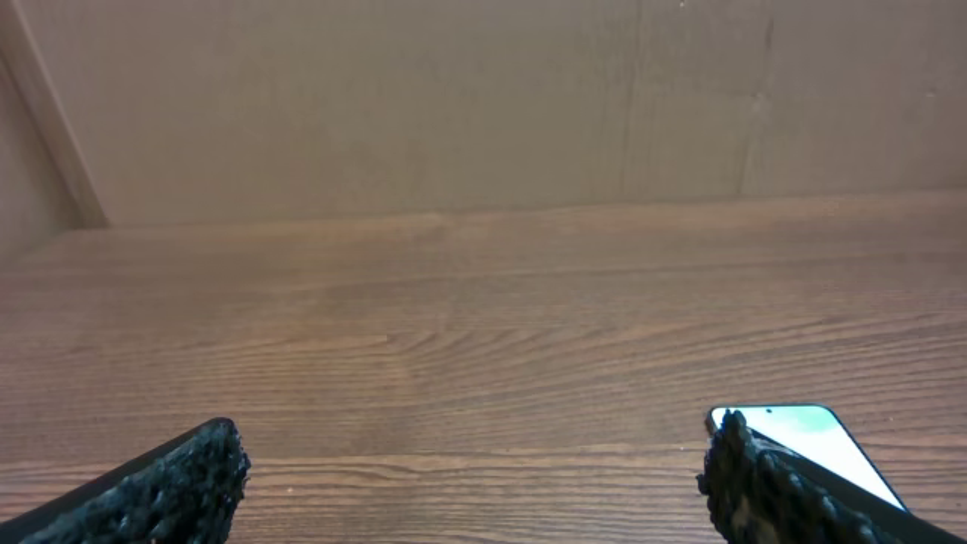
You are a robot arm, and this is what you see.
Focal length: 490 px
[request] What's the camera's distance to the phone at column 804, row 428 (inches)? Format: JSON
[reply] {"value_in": 11.4}
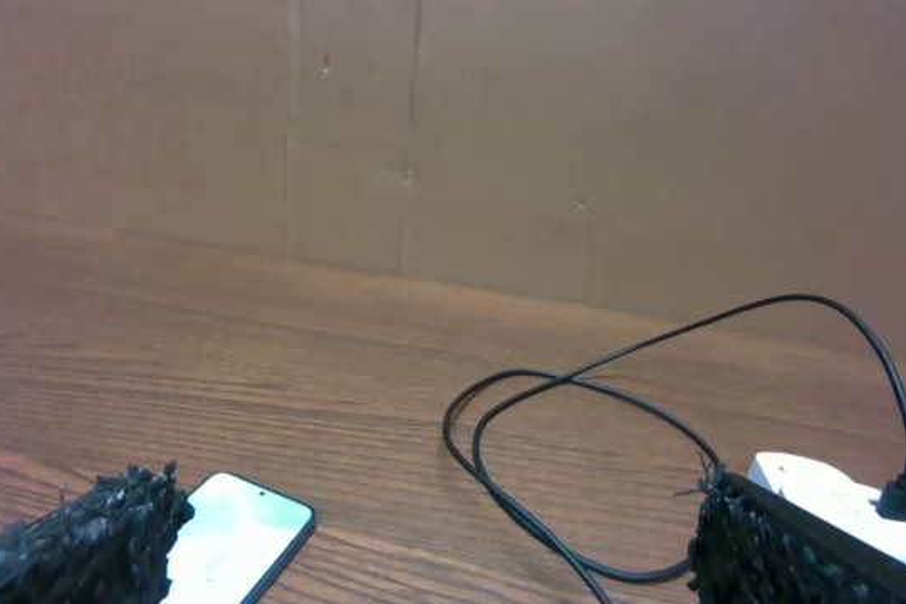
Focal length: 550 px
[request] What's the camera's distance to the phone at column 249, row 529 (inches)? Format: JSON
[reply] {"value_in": 11.7}
